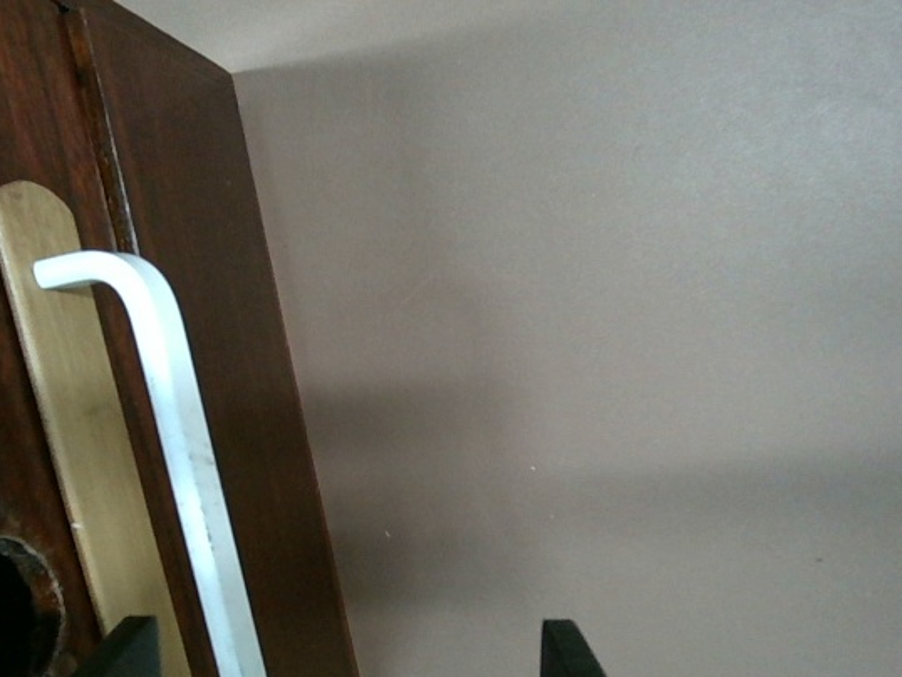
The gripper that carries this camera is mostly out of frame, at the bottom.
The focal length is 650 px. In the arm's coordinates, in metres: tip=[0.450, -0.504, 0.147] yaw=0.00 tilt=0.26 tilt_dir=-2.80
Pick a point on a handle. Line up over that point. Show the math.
Handle: at (141, 285)
Where the gripper would land: (449, 479)
Error right in the picture ~ -0.049 m
Error up in the picture ~ 0.093 m
Picture right, in the arm's axes = (cos(yaw), sin(yaw)) = (cos(0.00), sin(0.00)) = (1.000, 0.000)
Picture up, in the arm's axes = (-sin(yaw), cos(yaw)) = (0.000, 1.000)
Move = error right * picture right + error up * picture up = -0.049 * (1.000, 0.000) + 0.093 * (0.000, 1.000) = (-0.049, 0.093) m
Goal = tip + move = (0.450, -0.504) + (-0.049, 0.093) = (0.401, -0.411) m
Length of the move = sqrt((-0.049)**2 + 0.093**2) = 0.105 m
Lined up to begin with (within 0.02 m)? 0.105 >= 0.02, so no
